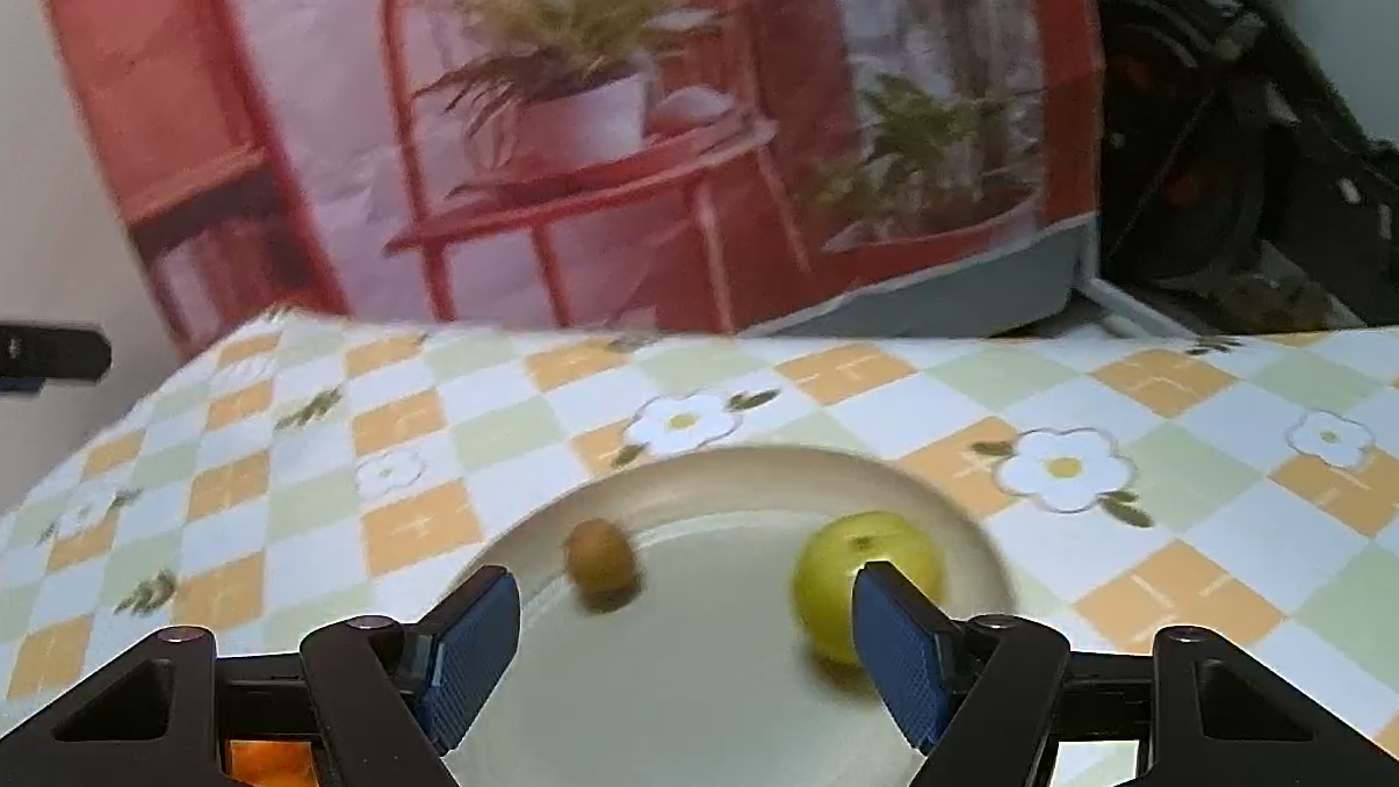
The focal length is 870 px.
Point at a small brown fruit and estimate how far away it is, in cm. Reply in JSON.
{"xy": [599, 558], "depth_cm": 30.7}
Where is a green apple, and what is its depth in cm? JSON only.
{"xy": [844, 542], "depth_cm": 25.5}
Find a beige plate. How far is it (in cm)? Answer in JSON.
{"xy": [690, 700], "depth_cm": 26.6}
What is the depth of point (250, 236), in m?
0.844
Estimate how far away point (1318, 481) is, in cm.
27.6
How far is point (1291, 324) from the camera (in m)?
1.092
